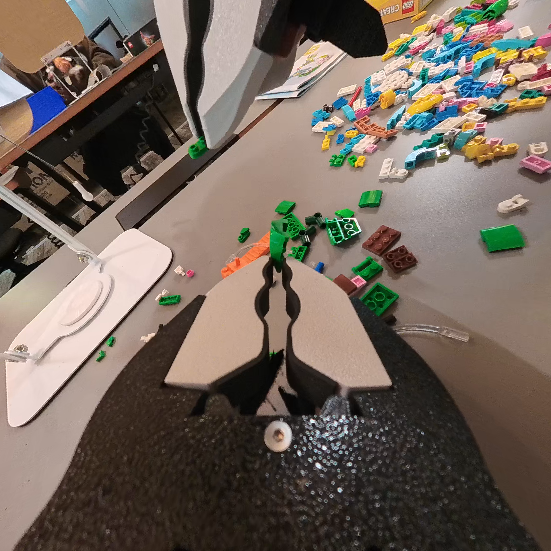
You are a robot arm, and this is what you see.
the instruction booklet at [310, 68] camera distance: 43.3cm.
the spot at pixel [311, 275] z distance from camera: 10.8cm.
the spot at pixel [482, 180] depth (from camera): 17.1cm.
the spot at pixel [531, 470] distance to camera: 9.2cm.
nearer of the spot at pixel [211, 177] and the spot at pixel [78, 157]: The spot at pixel [211, 177].
